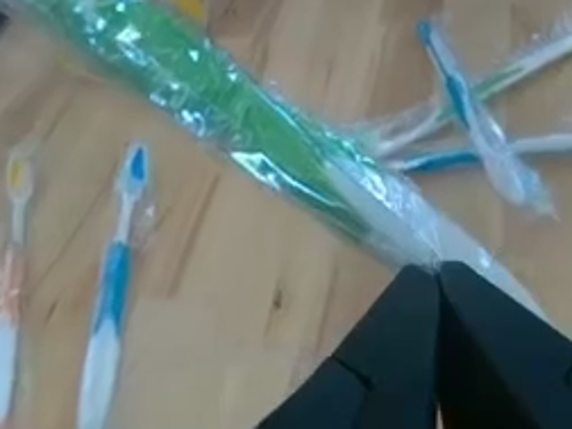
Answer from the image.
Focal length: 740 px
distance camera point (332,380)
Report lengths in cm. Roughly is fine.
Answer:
7 cm
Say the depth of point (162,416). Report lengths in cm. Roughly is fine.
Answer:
33 cm
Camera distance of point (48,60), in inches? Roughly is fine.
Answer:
22 in
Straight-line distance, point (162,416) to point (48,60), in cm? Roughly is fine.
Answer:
33 cm
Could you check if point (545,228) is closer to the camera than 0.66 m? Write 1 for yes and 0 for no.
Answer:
1
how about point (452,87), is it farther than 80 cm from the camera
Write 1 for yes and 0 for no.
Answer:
0
